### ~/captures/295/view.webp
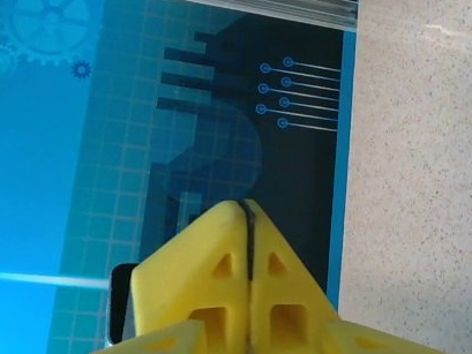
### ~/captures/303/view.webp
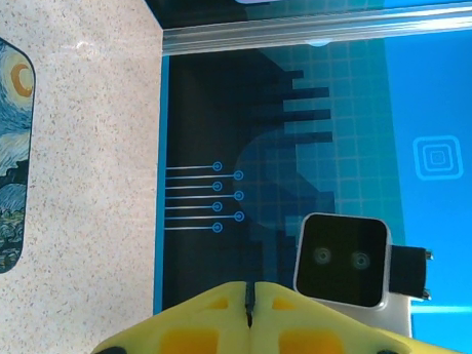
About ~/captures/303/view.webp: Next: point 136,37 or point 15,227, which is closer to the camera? point 15,227
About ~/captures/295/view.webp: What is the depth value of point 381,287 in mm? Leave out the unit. 524
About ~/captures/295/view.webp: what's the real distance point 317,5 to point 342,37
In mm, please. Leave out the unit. 73
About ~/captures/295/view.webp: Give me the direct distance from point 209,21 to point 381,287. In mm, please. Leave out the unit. 512
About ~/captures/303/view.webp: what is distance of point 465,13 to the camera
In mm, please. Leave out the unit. 685
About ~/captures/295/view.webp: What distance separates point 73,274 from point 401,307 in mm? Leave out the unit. 462
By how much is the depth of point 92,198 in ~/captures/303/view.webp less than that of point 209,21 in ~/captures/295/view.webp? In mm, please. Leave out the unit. 303
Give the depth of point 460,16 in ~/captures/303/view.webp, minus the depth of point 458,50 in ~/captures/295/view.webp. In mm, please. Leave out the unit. 256
